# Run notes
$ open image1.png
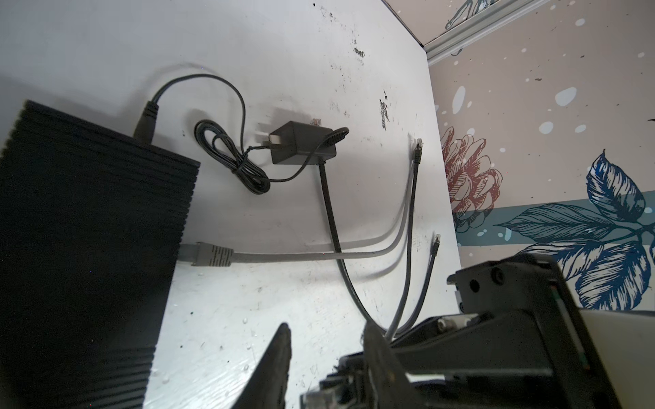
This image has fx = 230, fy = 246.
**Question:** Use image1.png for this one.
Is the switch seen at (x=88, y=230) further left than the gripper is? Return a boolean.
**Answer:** True

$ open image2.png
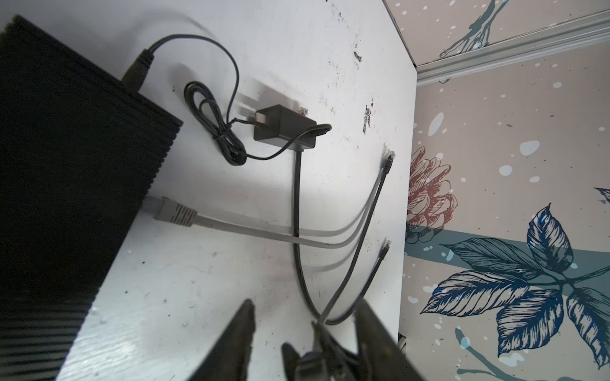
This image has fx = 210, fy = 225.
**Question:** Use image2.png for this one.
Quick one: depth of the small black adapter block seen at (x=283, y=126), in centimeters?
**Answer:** 18cm.

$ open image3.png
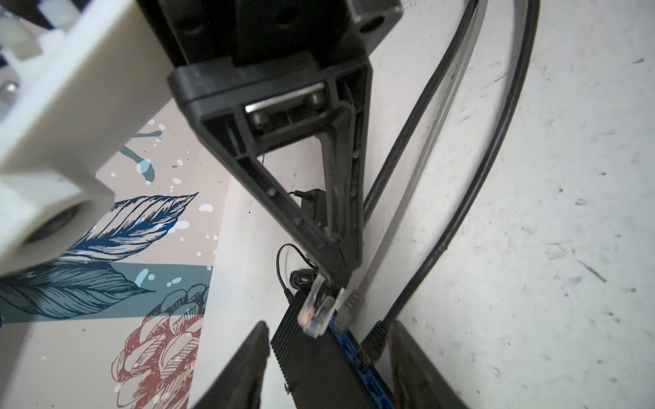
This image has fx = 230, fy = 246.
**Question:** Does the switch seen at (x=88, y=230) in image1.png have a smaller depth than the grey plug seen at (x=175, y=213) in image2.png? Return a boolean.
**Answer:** True

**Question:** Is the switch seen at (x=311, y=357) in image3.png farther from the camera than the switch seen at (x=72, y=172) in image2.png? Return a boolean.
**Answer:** True

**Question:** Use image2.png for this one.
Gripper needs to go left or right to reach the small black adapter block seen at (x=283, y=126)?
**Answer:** Left.

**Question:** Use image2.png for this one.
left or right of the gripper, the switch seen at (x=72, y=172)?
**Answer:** Left.

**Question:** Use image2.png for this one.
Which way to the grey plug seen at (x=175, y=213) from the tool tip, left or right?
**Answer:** Left.

